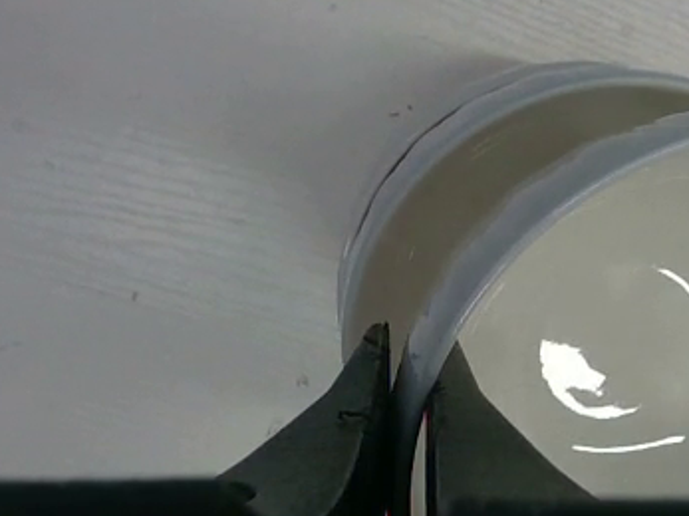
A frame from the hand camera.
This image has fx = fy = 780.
From this vantage point, how far off is the spot at (388,12)? around 23.3 centimetres
Along the viewing direction, how far away is the spot at (145,213)? around 25.1 centimetres
Please report the distance between the lens and the spot at (664,253). around 16.1 centimetres
Tell me how far it is between the spot at (231,433) and the spot at (664,253). around 16.7 centimetres
